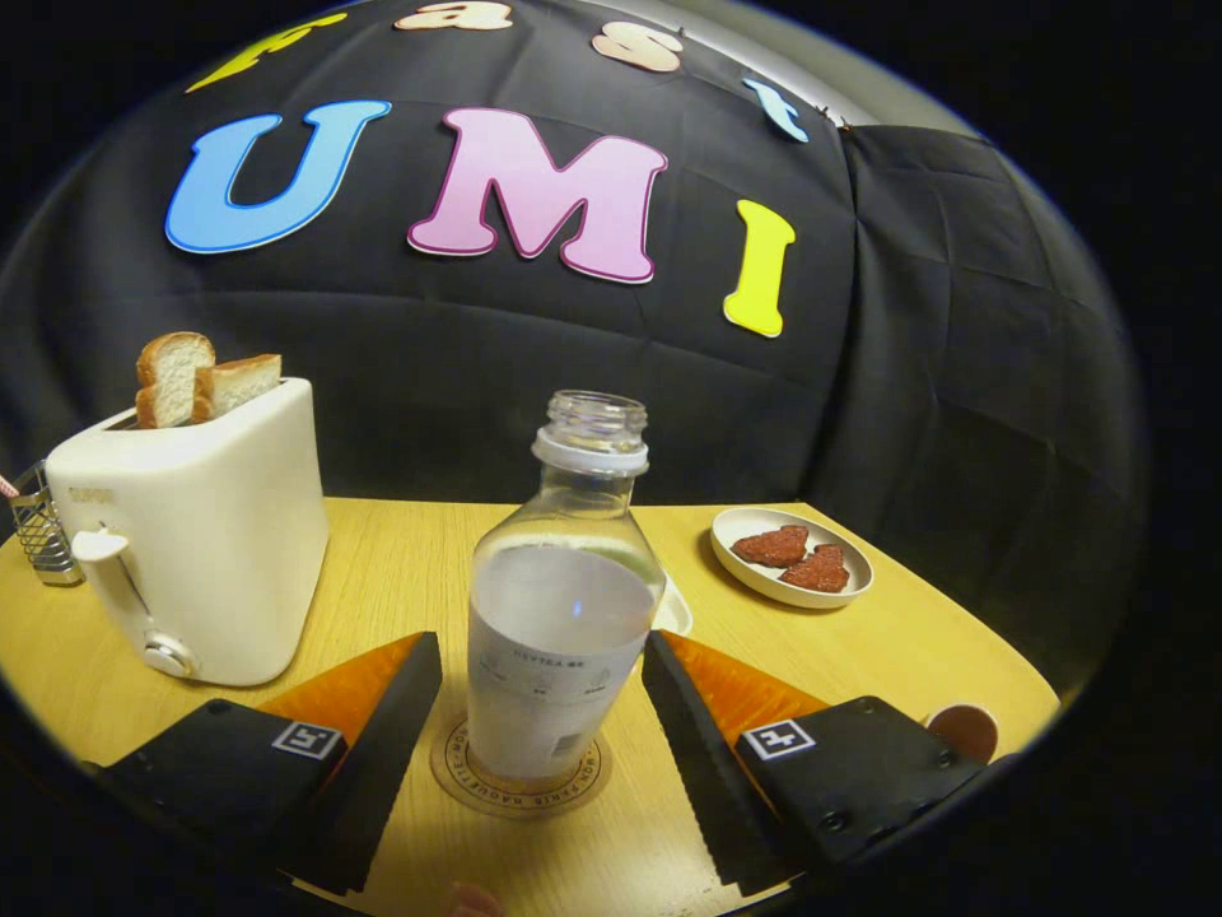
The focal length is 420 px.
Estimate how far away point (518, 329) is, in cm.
48.7
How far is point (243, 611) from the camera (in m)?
0.148
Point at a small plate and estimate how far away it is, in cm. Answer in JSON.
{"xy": [783, 590], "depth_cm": 32.0}
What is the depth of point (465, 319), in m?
0.459
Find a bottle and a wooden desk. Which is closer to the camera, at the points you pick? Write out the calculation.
Bottle: at (560, 611), depth ≈ 10.0 cm
Wooden desk: at (401, 561), depth ≈ 32.5 cm
Compare the depths: 10.0 < 32.5
Closer to the camera: bottle
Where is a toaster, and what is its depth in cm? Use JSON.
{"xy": [204, 548], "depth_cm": 12.5}
